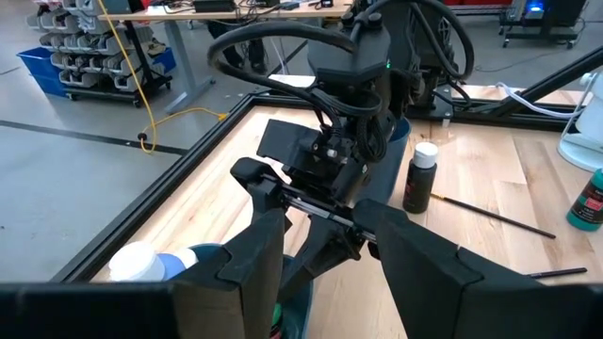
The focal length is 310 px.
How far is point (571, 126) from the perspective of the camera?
0.496 metres

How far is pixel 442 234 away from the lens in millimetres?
387

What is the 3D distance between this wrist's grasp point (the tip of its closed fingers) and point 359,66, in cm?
14.1

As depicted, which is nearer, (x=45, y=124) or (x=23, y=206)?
(x=23, y=206)

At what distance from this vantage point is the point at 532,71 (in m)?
2.704

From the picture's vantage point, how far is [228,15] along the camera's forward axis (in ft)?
6.173

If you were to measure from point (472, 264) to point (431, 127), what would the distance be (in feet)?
1.858

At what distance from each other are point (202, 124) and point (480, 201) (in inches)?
90.41

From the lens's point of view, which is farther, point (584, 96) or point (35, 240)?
point (35, 240)

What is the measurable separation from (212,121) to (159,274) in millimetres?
2365

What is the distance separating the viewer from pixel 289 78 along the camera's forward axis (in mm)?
815

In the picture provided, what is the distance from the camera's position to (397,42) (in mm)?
306

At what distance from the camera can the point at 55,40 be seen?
260.6cm

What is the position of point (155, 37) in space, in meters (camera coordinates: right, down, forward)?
(-1.502, -1.370, 3.069)

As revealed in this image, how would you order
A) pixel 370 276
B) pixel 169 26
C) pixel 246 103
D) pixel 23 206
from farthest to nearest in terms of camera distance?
pixel 169 26 → pixel 23 206 → pixel 246 103 → pixel 370 276

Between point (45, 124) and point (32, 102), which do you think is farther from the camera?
point (32, 102)

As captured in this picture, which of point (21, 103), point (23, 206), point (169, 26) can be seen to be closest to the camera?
point (23, 206)

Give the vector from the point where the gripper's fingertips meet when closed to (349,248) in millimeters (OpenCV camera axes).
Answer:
(25, 41, 132)

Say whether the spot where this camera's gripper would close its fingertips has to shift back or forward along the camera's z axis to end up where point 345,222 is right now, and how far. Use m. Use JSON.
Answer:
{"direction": "forward", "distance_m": 0.128}

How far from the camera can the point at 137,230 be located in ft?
1.425

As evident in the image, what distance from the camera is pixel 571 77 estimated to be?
47.5cm

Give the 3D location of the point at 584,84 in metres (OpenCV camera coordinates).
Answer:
(0.423, -0.132, 0.455)

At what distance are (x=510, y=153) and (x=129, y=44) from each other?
2950 millimetres

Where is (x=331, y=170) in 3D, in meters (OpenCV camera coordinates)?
(0.021, -0.001, 0.242)

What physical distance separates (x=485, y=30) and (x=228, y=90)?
3162 millimetres

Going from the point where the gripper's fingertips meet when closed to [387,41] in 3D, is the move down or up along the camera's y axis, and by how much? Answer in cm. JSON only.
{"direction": "up", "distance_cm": 11.2}
